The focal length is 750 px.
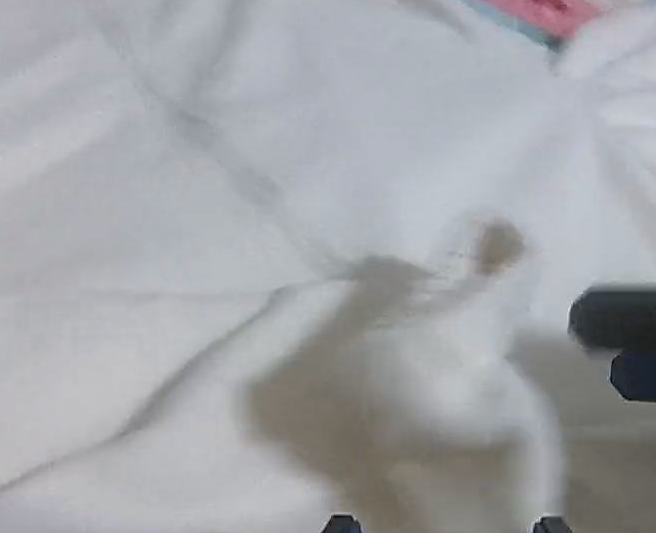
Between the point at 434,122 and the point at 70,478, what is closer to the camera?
the point at 70,478

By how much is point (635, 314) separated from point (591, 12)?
1.783ft

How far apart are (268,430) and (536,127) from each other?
263 mm

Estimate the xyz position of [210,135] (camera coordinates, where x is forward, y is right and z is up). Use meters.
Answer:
(0.337, -0.054, 0.060)

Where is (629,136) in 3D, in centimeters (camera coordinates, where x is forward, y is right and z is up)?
(41.9, 17.8, 8.2)

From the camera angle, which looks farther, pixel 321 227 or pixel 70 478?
pixel 321 227

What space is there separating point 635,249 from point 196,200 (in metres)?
0.207

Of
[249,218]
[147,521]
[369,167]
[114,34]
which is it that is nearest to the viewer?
[147,521]

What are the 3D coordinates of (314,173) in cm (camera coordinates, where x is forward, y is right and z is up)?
(32.8, -0.6, 4.1)

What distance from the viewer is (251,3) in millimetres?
437

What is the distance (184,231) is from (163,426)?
99 millimetres

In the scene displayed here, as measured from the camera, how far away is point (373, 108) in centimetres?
37.6

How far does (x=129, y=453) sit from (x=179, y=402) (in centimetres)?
2.2

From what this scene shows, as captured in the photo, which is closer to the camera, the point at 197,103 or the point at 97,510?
the point at 97,510

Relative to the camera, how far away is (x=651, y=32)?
57.7 centimetres

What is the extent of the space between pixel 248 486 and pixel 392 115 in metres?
0.231

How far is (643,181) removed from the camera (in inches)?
15.11

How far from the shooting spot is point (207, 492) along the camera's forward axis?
194 mm

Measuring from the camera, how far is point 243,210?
0.302 metres

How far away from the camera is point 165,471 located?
0.199 meters

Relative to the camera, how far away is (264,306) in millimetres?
261

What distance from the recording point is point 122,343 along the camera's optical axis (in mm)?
243

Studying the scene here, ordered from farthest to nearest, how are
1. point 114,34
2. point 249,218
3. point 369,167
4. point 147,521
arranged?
point 114,34 → point 369,167 → point 249,218 → point 147,521
